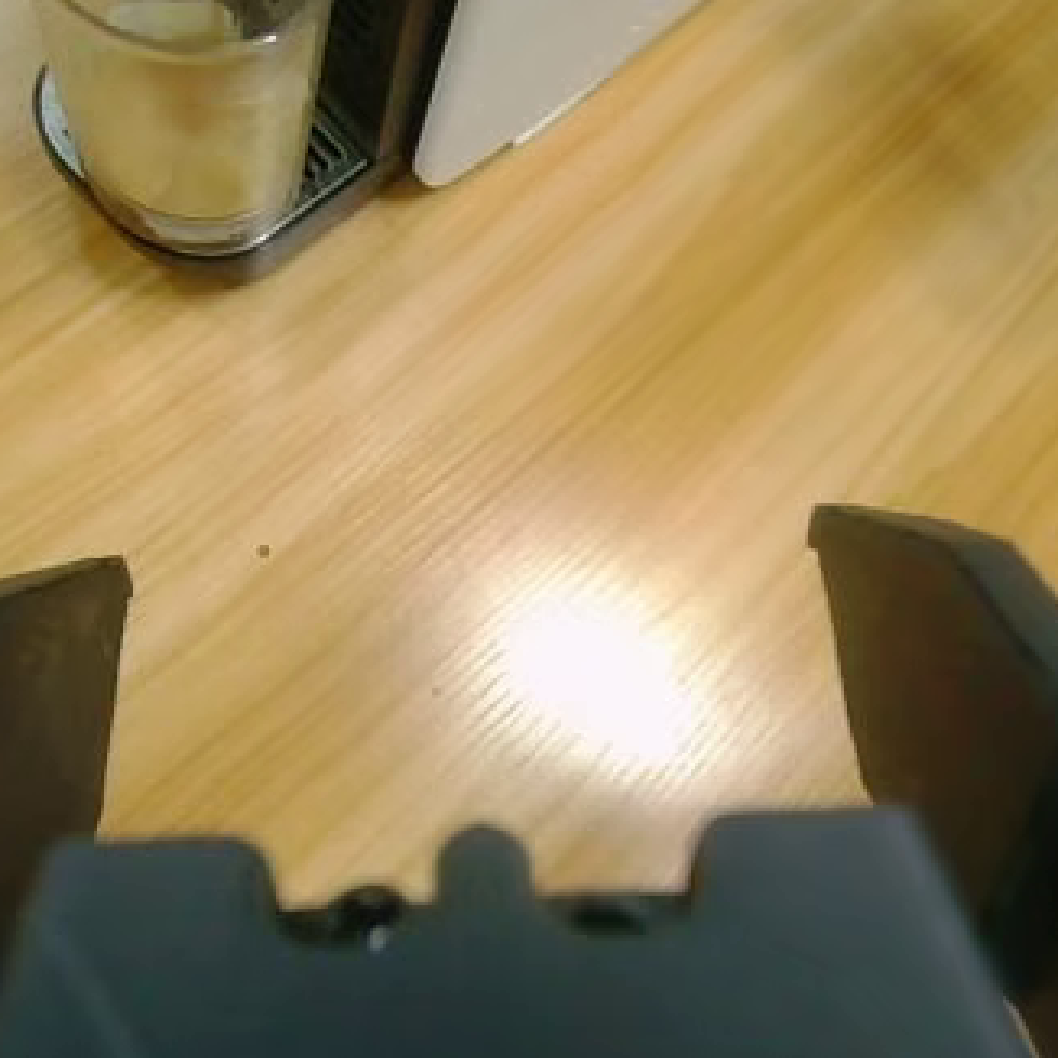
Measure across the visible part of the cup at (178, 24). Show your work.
Actual span ≈ 6.4 cm
Edges: (40, 24), (326, 24)
Apparent span = 326 - 40 = 286 px
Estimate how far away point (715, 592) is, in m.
0.331
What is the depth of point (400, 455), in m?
0.314
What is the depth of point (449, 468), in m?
0.317
